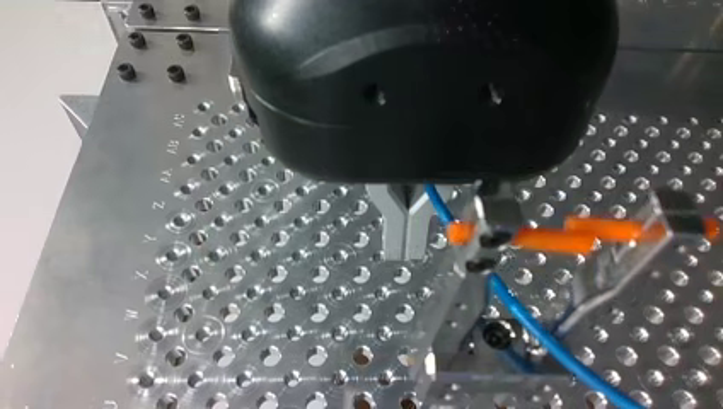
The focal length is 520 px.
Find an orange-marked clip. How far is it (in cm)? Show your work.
Position in the image: (541, 239)
Edges: (514, 237), (594, 243)
Span in pixels = sqrt((594 - 514)^2 + (243 - 237)^2) = 80 px
Actual span: about 1.2 cm
Depth = focal length * actual span / span in pixels = 520 * 1.2 / 80 = 7.8 cm
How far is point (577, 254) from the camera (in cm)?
26.4
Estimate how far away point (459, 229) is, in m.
0.07
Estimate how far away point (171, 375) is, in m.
0.22
